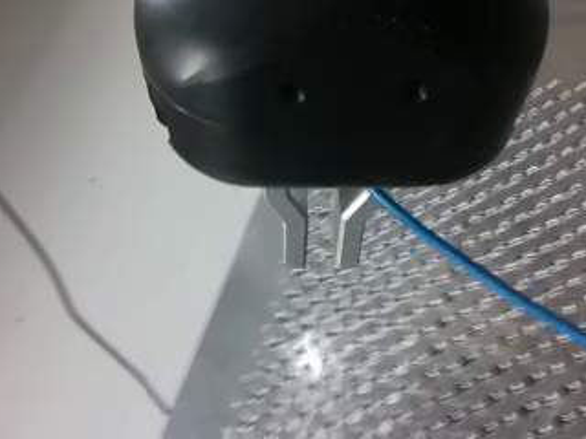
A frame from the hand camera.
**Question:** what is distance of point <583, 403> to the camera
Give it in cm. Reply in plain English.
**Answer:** The camera sees point <583, 403> at a depth of 33.7 cm.

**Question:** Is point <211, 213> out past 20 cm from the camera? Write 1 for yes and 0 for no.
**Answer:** 1

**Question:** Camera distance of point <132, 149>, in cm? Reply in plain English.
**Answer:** The distance from the camera to point <132, 149> is 54.9 cm.

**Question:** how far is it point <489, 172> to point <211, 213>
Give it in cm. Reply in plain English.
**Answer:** The distance of point <489, 172> from point <211, 213> is about 22.9 cm.

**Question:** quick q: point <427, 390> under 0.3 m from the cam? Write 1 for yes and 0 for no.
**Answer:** 0

